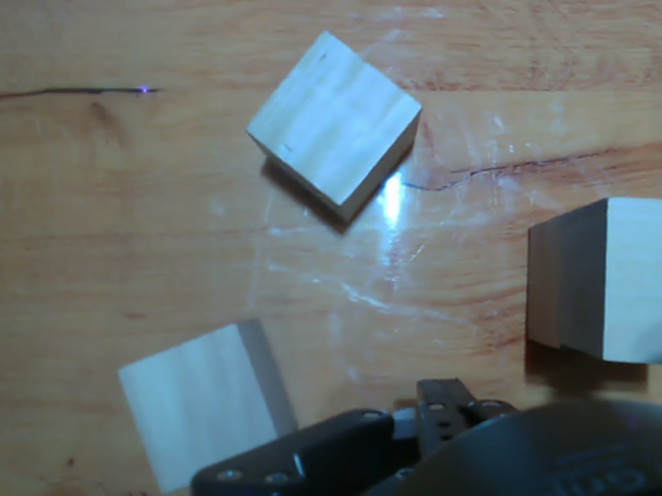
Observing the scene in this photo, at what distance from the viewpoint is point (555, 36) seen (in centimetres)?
34.3

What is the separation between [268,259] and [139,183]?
0.275 ft

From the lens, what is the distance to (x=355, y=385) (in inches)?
13.22

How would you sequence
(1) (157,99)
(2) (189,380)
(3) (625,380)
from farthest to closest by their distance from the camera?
1. (1) (157,99)
2. (3) (625,380)
3. (2) (189,380)

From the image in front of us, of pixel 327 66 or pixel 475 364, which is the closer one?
pixel 327 66

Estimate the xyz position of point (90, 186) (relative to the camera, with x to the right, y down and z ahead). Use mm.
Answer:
(-135, -34, 352)

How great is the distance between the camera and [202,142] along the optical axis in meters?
0.350

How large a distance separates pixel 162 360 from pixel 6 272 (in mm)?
129

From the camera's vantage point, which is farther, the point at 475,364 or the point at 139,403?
the point at 475,364

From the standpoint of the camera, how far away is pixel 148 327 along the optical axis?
1.131 feet

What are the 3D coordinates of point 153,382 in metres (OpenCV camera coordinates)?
(-0.080, 0.061, 0.284)

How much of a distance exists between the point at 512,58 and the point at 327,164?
5.26 inches

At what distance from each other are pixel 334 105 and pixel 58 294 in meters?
0.188

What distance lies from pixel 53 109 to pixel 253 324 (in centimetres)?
16.9

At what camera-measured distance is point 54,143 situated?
35.5cm

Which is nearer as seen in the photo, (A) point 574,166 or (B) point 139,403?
(B) point 139,403

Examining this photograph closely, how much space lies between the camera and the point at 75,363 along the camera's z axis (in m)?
0.346

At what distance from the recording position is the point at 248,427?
0.919 feet

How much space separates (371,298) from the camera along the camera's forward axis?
1.111 feet

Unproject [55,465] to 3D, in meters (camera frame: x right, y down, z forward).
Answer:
(-0.150, 0.118, 0.343)

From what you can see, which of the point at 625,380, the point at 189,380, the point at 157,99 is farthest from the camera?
the point at 157,99

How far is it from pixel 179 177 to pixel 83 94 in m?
0.073

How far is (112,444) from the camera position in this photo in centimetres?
34.2
